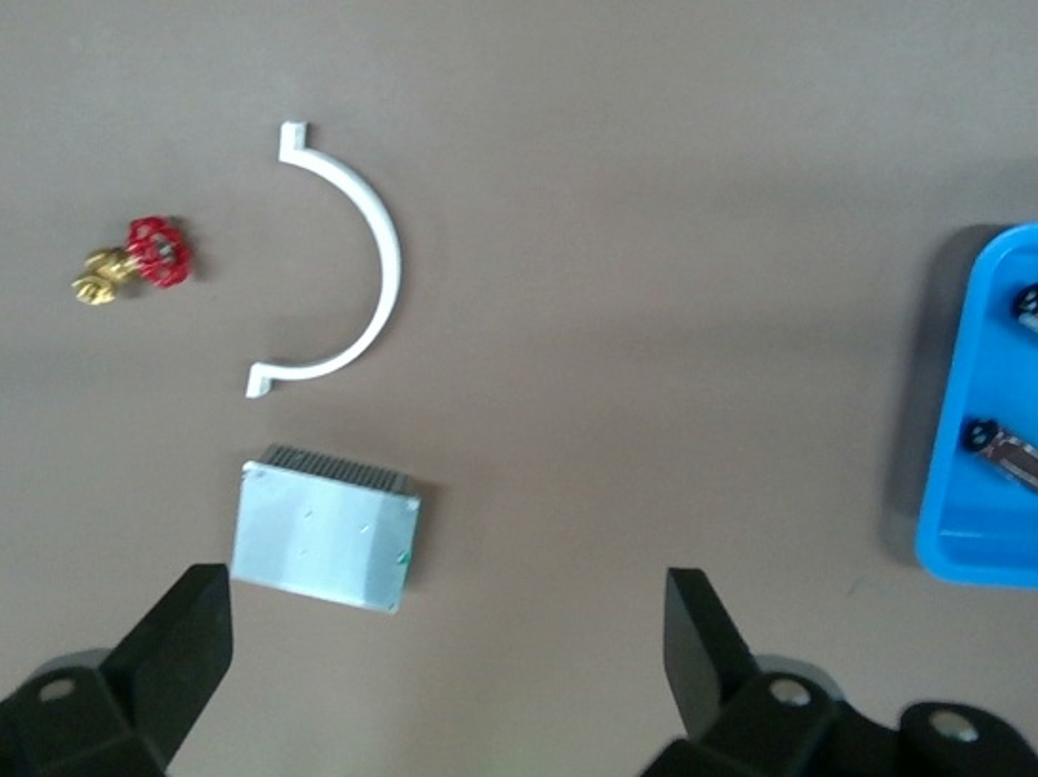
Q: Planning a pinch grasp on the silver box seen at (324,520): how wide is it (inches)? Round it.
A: 5 in.
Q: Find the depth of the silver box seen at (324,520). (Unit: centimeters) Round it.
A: 54 cm.
